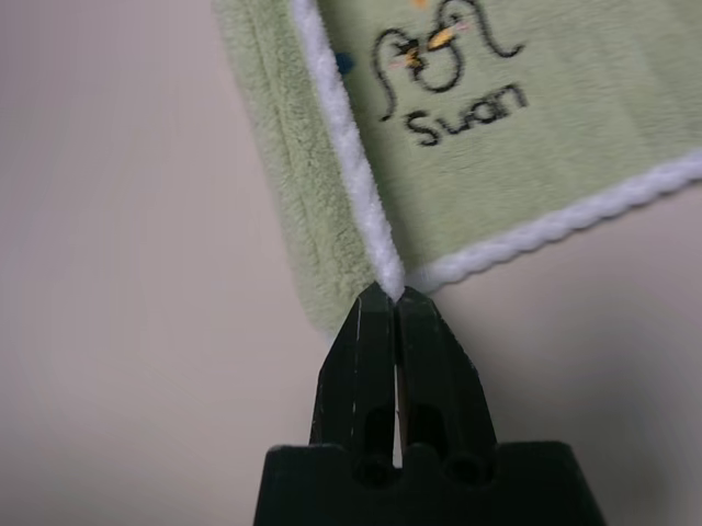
Out of point 677,454 and point 65,285, the one further from the camera is point 65,285.
Out of point 119,359 and point 368,450, the one further from the camera is point 119,359.
The camera's distance to point 658,498 comes out to 0.160 m.
The depth of point 661,317 is 0.161 m.
The camera is separated from point 505,347 by 0.166 m.
